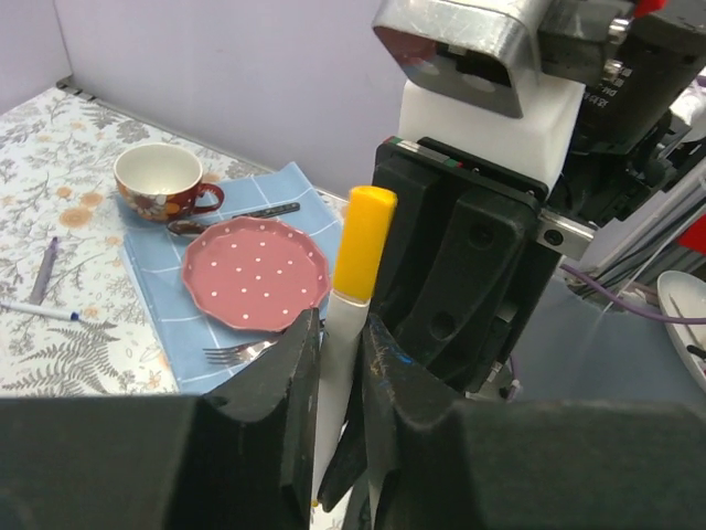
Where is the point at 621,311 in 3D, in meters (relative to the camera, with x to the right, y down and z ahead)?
(0.484, 0.075, 0.749)

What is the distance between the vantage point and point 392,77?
0.63 meters

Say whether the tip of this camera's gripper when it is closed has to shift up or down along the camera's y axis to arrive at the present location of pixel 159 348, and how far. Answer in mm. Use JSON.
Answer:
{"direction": "down", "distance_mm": 75}

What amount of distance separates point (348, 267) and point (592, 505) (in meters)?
0.10

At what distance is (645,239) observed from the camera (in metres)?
0.67

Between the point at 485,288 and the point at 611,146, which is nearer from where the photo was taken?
the point at 485,288

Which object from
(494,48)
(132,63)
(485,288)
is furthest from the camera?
(132,63)

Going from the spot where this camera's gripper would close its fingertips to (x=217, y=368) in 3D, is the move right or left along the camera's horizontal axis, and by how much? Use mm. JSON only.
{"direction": "left", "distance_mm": 145}

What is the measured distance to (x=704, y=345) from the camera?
0.68 metres

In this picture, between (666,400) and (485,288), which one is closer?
(485,288)

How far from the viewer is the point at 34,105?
72.3 cm

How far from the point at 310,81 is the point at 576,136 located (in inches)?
22.23

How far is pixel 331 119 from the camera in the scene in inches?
27.77

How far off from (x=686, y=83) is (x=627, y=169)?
0.227 ft

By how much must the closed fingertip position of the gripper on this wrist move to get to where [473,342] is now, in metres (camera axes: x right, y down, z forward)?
(0.051, 0.010, 0.016)

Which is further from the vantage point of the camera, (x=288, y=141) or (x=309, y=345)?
(x=288, y=141)

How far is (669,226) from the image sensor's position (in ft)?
2.11

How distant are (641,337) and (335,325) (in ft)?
2.56

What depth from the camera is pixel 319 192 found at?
0.77 metres

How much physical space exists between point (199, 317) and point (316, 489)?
0.42 metres

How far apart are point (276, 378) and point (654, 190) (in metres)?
0.24

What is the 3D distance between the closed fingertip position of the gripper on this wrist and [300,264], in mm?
479

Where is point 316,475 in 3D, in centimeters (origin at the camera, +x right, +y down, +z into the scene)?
(-1.0, 7.4, 15.5)

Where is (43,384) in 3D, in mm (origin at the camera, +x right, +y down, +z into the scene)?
(-314, 121, 447)

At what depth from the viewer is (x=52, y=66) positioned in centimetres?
75.8

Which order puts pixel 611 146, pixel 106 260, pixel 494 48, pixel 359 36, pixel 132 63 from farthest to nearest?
pixel 132 63 > pixel 359 36 > pixel 106 260 > pixel 611 146 > pixel 494 48

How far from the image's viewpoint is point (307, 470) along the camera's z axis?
89 mm
